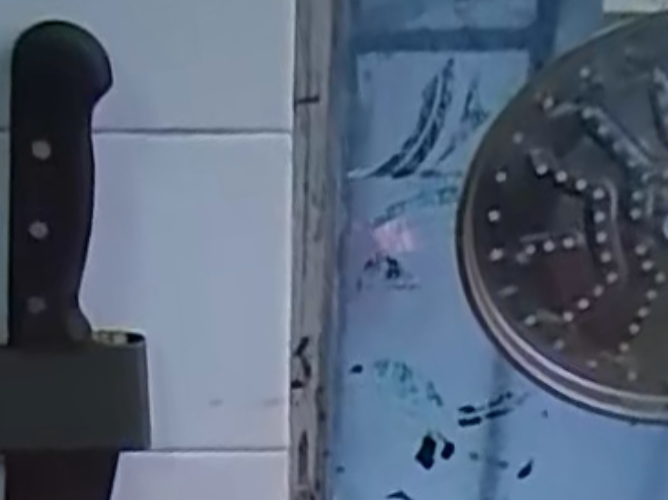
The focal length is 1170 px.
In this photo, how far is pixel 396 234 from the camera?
61.2 cm

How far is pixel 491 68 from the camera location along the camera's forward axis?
574 mm

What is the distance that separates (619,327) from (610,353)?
1.7 centimetres

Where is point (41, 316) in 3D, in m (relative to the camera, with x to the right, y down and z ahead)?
(-0.116, 0.026, 0.462)

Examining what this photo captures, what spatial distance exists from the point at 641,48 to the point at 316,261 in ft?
0.597

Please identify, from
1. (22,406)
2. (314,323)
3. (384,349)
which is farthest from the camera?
(384,349)

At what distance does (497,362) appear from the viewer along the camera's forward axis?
0.655m

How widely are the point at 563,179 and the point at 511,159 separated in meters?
0.028

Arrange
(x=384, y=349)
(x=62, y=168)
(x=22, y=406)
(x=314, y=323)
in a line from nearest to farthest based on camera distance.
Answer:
(x=62, y=168), (x=22, y=406), (x=314, y=323), (x=384, y=349)

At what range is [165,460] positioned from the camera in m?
0.516

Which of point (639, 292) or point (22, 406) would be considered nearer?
point (22, 406)

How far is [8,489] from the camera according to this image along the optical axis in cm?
52.4

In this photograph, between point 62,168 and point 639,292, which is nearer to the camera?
point 62,168

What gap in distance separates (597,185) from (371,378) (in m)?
0.163

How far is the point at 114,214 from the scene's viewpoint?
18.81 inches

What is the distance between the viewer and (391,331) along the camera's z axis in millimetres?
642

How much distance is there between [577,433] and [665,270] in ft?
0.373

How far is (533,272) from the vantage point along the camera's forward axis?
624 mm

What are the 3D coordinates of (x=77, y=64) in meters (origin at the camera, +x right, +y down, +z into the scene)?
(-0.089, -0.064, 0.414)

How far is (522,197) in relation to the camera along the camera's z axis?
606 millimetres

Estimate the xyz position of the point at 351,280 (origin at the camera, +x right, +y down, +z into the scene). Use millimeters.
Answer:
(9, 16, 623)

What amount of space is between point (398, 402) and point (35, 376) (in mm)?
248
